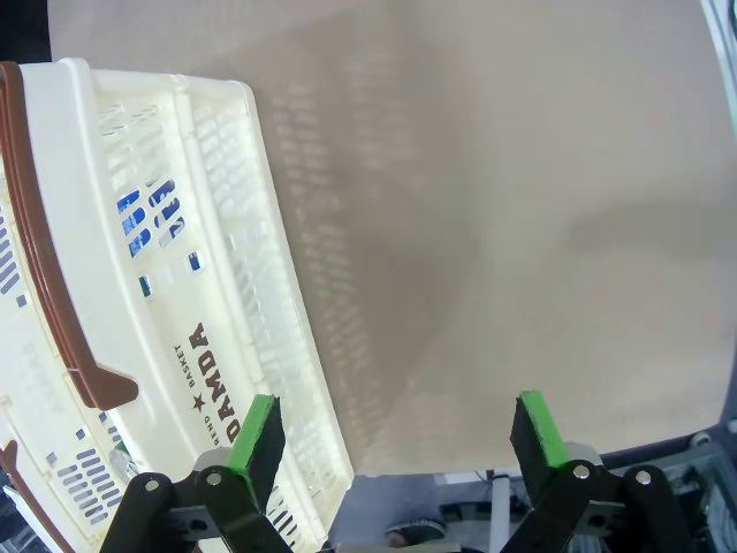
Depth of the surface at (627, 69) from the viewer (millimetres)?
215 mm
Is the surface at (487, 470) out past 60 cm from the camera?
no
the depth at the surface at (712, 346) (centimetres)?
25.6 cm
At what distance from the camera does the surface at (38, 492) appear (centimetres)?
26.3 cm
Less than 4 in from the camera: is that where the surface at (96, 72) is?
no
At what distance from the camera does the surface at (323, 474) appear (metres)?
0.334 m
